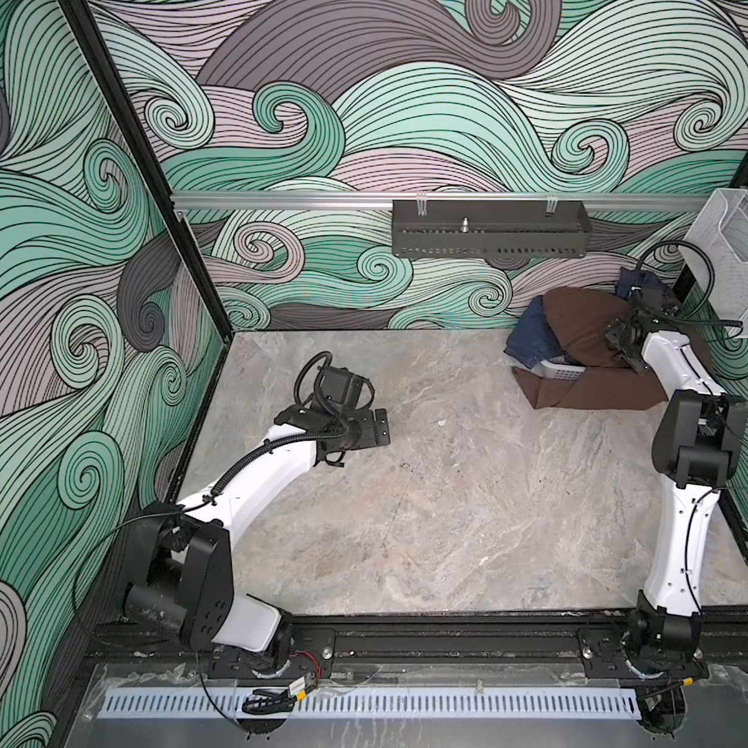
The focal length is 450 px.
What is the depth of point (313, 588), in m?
0.821
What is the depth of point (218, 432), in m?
1.034
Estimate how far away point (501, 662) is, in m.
0.749
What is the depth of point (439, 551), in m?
0.865
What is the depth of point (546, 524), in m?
0.903
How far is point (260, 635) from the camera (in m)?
0.615
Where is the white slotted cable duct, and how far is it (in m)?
(113, 704), 0.708 m
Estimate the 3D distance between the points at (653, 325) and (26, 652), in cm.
109.0
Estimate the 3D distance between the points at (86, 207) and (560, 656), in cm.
110.1
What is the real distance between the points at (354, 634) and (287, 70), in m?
1.001
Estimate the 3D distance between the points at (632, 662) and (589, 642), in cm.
6.7
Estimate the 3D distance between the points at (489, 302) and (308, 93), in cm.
64.7
